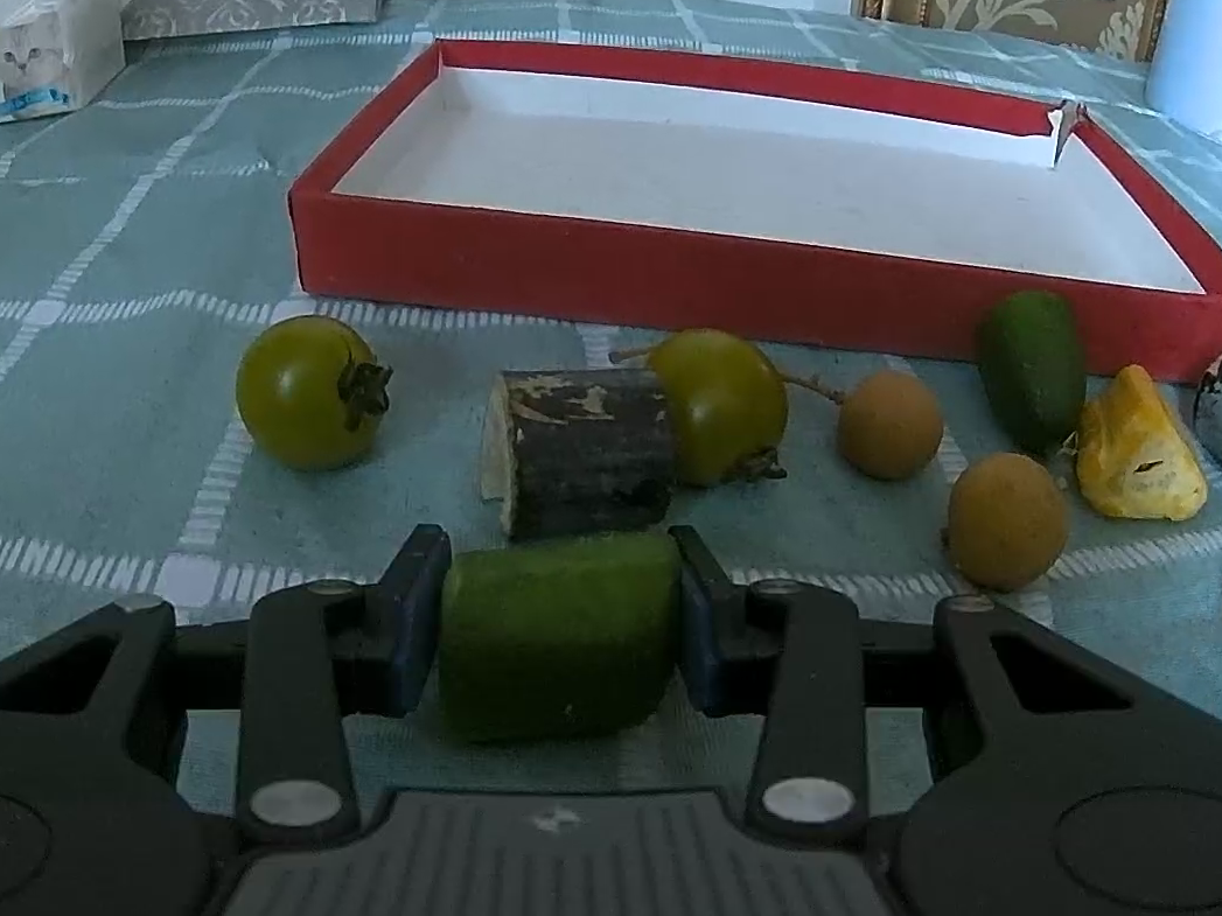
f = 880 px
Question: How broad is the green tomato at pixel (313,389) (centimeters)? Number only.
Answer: 3.3

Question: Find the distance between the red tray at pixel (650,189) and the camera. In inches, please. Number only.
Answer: 13.0

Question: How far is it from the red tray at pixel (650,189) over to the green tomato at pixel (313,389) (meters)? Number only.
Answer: 0.185

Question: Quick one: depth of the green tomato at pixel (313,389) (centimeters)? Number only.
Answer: 18.2

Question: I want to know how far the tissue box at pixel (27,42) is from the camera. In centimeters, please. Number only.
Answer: 37.7

